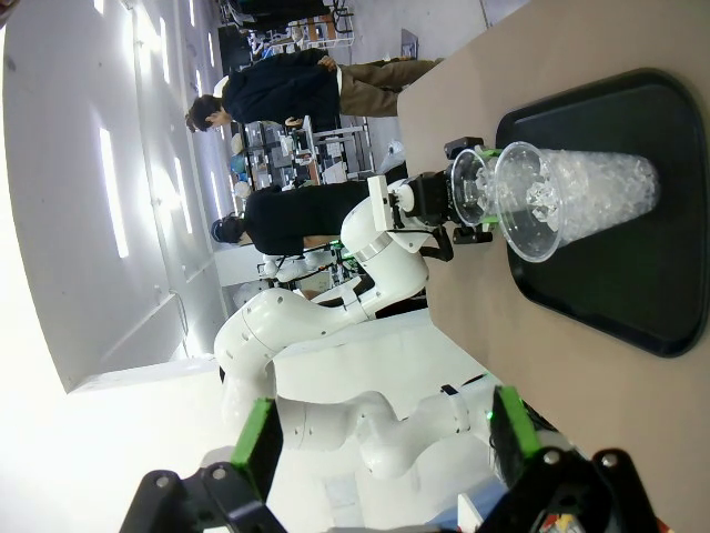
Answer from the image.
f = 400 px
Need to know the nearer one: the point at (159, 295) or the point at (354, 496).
point at (354, 496)
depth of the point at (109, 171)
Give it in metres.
3.06
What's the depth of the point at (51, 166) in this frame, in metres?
2.19
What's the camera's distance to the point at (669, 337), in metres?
0.32
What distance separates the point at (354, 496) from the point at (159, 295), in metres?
2.95
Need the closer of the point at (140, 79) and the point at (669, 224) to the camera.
point at (669, 224)
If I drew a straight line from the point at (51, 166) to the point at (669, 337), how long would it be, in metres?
3.14
